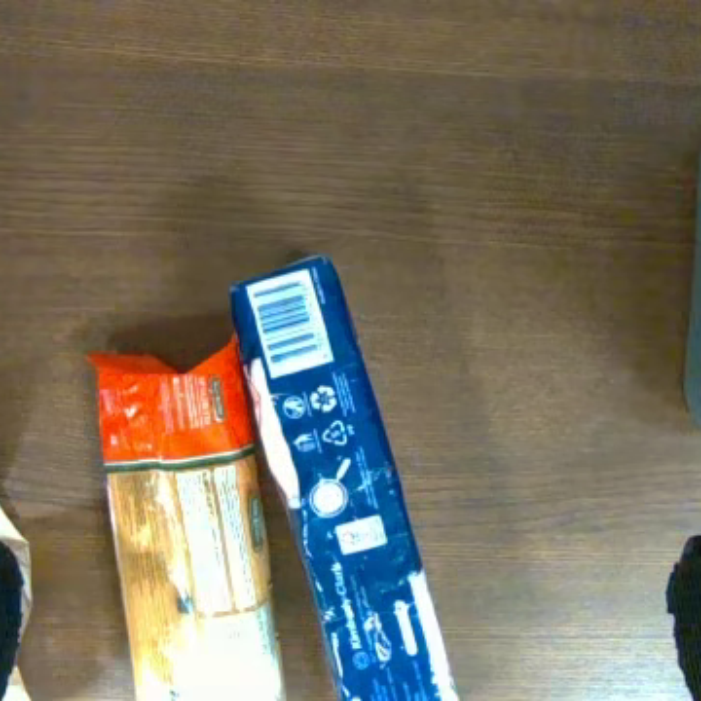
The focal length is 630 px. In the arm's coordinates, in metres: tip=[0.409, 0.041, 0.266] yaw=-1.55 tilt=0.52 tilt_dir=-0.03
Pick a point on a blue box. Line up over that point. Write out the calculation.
Blue box: at (318, 417)
Where the gripper would land: (349, 452)
Error right in the picture ≈ -0.015 m
Error up in the picture ≈ 0.016 m
Picture right, in the arm's axes = (cos(yaw), sin(yaw)) = (cos(-1.55), sin(-1.55)) = (0.021, -1.000)
Picture up, in the arm's axes = (-sin(yaw), cos(yaw)) = (1.000, 0.021)
Move = error right × picture right + error up × picture up = -0.015 × (0.021, -1.000) + 0.016 × (1.000, 0.021) = (0.016, 0.015) m
Goal = tip + move = (0.409, 0.041) + (0.016, 0.015) = (0.425, 0.056) m
Length of the move = √(0.016² + 0.015²) = 0.022 m
Lined up before moving (within 0.02 m)? 0.022 ≥ 0.02, so no
